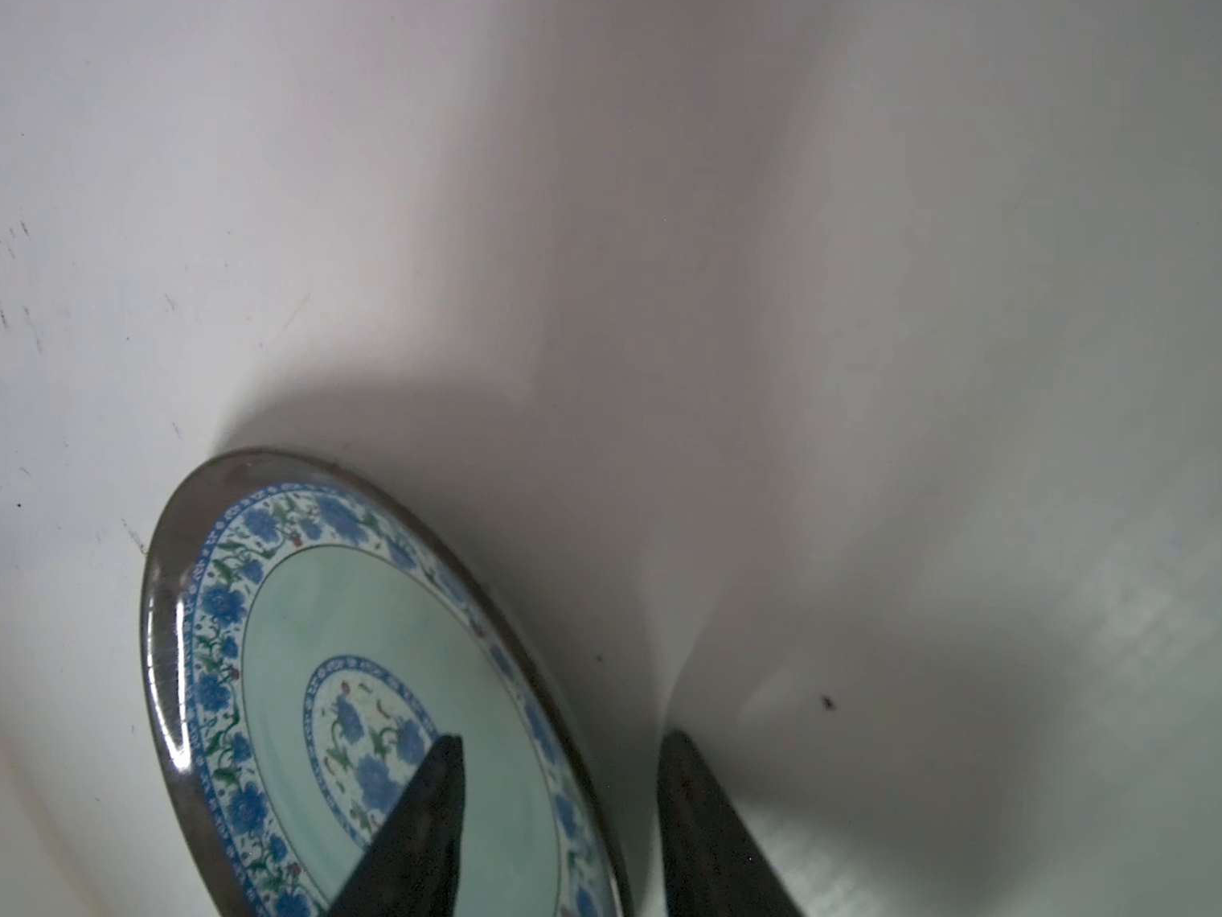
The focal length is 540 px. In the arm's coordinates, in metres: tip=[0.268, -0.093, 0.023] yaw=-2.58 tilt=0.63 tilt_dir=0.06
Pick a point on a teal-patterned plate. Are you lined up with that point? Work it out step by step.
Teal-patterned plate: at (335, 644)
Spot straight below the gripper: (570, 745)
Error right in the picture ≈ -0.064 m
Error up in the picture ≈ 0.001 m
Picture right, in the arm's axes = (cos(yaw), sin(yaw)) = (cos(-2.58), sin(-2.58)) = (-0.846, -0.533)
Picture up, in the arm's axes = (-sin(yaw), cos(yaw)) = (0.533, -0.846)
Move = error right × picture right + error up × picture up = -0.064 × (-0.846, -0.533) + 0.001 × (0.533, -0.846) = (0.055, 0.033) m
Goal = tip + move = (0.268, -0.093) + (0.055, 0.033) = (0.323, -0.060) m
Distance to move = √(0.055² + 0.033²) = 0.064 m
Lined up (within 0.02 m)? 0.064 ≥ 0.02, so no
